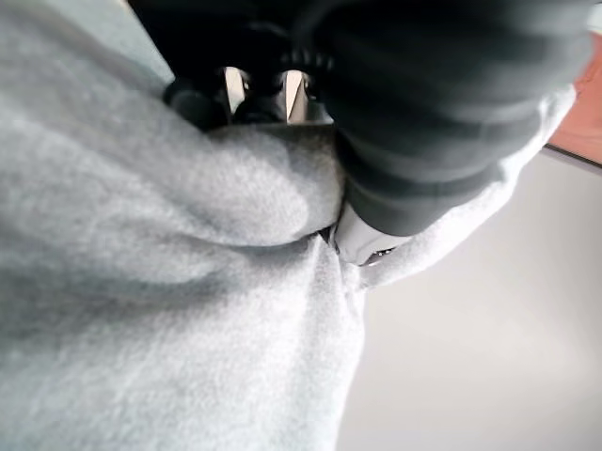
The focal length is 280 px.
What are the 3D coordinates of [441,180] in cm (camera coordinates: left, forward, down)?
(-3.1, 6.7, -1.2)

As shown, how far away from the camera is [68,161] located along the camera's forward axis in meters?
0.074

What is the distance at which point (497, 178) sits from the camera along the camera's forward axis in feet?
0.334

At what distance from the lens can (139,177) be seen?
0.079 metres

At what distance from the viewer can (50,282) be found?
7.8 cm

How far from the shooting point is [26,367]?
0.234 ft

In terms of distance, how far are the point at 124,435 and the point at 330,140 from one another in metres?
0.094

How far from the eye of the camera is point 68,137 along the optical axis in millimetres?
73

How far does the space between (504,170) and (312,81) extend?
7.8 cm

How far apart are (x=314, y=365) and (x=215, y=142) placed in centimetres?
7.6

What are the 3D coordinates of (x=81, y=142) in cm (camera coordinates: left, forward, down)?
(5.9, 7.4, -2.4)

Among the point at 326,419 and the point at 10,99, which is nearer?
the point at 10,99

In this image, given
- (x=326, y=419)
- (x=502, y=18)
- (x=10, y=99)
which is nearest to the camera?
(x=502, y=18)

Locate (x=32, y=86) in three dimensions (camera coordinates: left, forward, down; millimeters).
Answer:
(67, 68, -35)

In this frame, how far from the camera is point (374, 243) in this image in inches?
3.20

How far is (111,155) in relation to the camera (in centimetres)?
7.7

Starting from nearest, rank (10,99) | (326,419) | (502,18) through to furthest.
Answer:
(502,18) < (10,99) < (326,419)

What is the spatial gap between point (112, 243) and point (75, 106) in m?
0.036

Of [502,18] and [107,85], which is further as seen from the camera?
[107,85]

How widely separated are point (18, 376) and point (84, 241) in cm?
3.6

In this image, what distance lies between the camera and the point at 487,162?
0.062m

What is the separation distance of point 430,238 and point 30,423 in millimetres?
126
